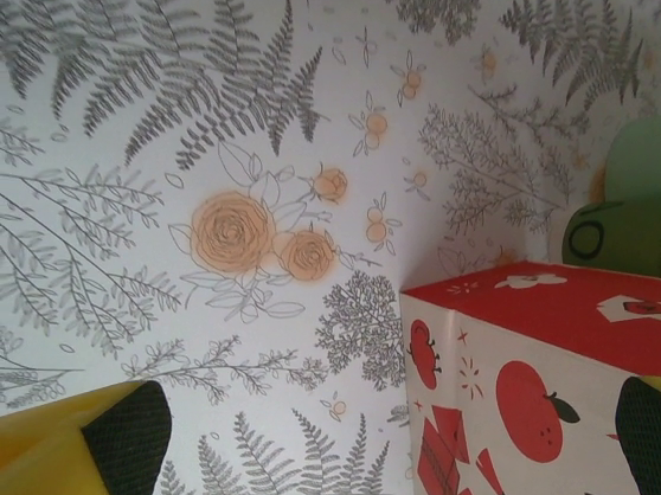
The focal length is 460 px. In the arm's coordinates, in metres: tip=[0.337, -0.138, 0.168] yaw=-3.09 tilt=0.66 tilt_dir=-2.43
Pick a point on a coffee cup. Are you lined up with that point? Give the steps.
Coffee cup: pixel (645, 237)
Where the gripper would land if lowered straight down: (223, 287)
Gap right in the image ~ 0.219 m
Gap up in the image ~ 0.018 m
Image right, in the arm's axes = (cos(yaw), sin(yaw)) = (cos(-3.09), sin(-3.09)) = (-0.999, -0.052)
Image up, in the arm's axes = (-sin(yaw), cos(yaw)) = (0.052, -0.999)
Move = gap right * image right + gap up * image up = 0.219 * (-0.999, -0.052) + 0.018 * (0.052, -0.999) = (-0.218, -0.029) m
Goal = tip + move = (0.337, -0.138) + (-0.218, -0.029) = (0.119, -0.167) m
Length of the move = sqrt((-0.218)**2 + (-0.029)**2) = 0.220 m
Lined up (within 0.02 m)? 0.220 >= 0.02, so no
